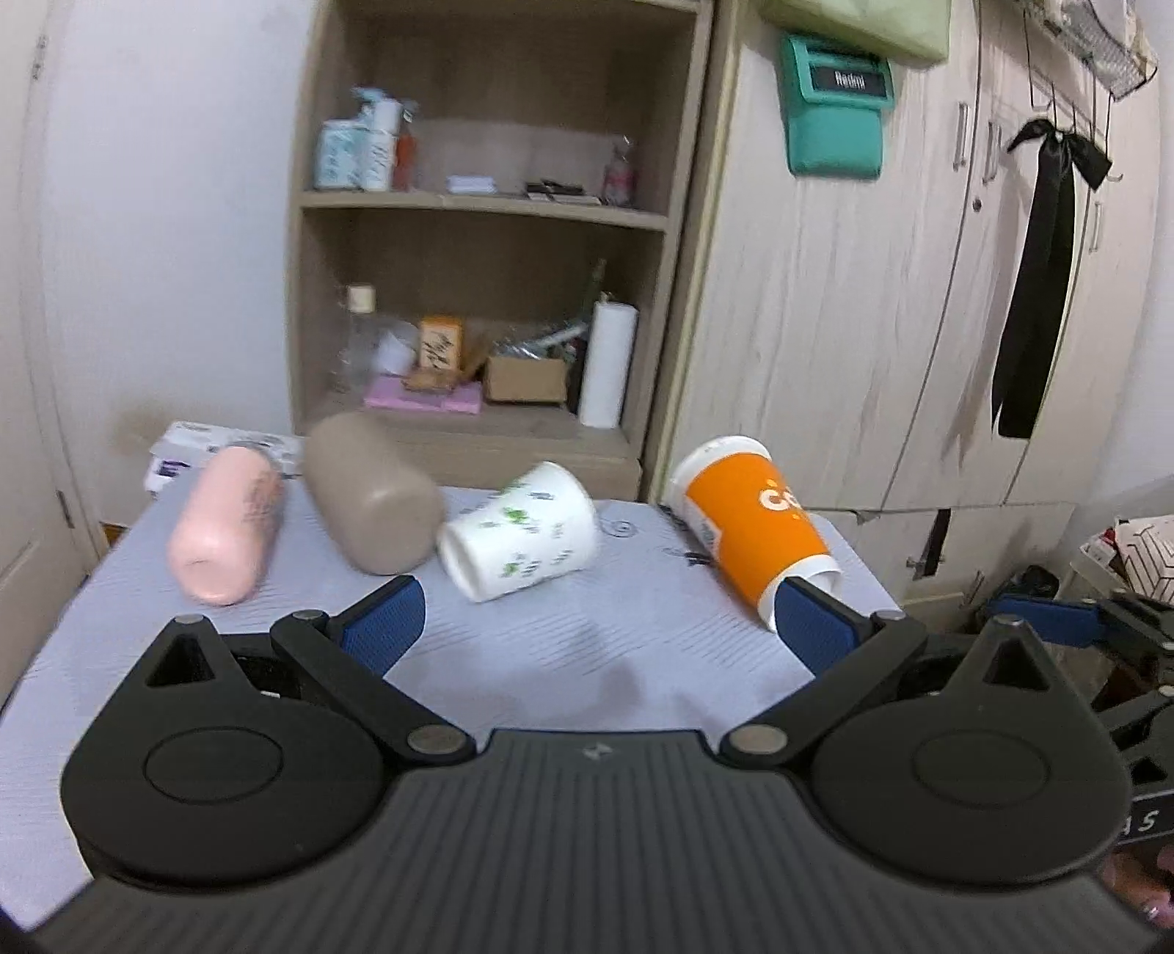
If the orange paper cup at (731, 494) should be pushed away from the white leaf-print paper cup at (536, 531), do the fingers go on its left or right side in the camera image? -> left
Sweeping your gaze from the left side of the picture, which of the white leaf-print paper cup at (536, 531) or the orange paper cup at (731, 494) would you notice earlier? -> the white leaf-print paper cup
